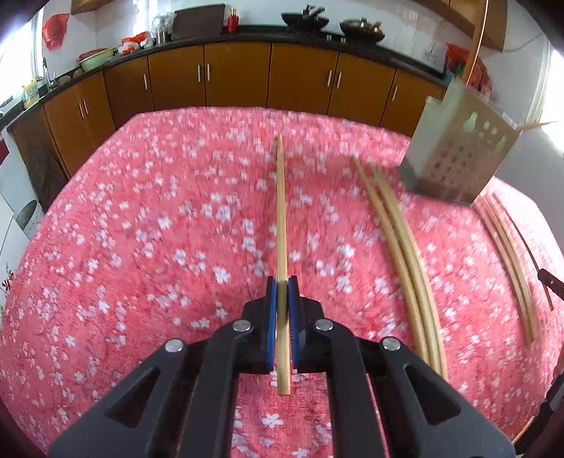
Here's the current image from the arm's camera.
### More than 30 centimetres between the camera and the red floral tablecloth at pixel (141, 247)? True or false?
false

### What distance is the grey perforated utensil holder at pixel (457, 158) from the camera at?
I'd estimate 17.6 centimetres.

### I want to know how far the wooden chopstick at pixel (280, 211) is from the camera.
Roughly 16.4 centimetres from the viewpoint.

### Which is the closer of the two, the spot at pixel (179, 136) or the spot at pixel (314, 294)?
It's the spot at pixel (314, 294).

